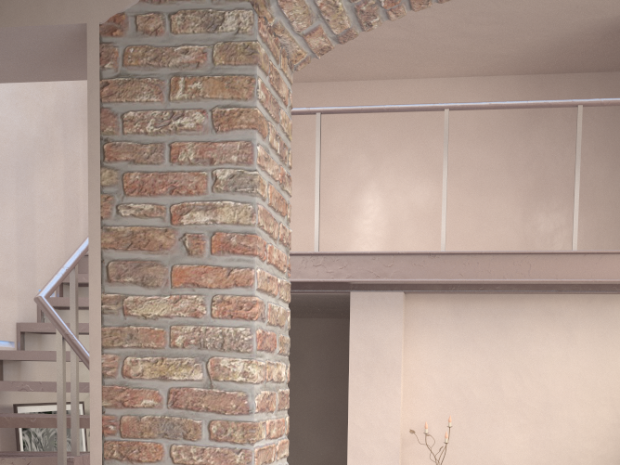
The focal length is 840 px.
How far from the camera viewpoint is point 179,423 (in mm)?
2159

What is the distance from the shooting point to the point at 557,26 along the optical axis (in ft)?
24.3

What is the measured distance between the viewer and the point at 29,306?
560 centimetres

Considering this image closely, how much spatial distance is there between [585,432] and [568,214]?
2.67m

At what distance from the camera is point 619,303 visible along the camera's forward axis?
6.19 metres

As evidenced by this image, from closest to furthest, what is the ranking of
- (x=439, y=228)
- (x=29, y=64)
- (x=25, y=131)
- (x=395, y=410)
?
(x=29, y=64) → (x=25, y=131) → (x=395, y=410) → (x=439, y=228)

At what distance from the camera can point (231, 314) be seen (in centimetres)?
218

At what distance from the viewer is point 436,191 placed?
8.44 metres

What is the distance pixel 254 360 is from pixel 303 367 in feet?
22.7

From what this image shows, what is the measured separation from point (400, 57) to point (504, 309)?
9.30 ft

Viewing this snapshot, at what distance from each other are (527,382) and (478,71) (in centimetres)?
337

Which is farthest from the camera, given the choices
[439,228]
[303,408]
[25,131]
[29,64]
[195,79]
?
[303,408]

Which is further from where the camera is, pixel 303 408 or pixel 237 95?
pixel 303 408

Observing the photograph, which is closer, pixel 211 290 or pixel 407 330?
pixel 211 290

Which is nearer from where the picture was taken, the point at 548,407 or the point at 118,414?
the point at 118,414

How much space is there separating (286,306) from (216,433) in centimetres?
52

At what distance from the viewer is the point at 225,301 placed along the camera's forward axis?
7.18ft

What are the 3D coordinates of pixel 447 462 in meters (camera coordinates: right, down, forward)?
(1.05, 1.72, 6.22)

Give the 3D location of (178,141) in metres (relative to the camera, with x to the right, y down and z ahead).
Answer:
(-0.33, -0.22, 2.29)

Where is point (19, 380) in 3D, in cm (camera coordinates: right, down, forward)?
(-185, 93, 540)

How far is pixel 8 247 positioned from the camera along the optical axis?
544 centimetres

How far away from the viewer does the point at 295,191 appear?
8725 mm

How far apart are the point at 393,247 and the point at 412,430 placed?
2.60 metres
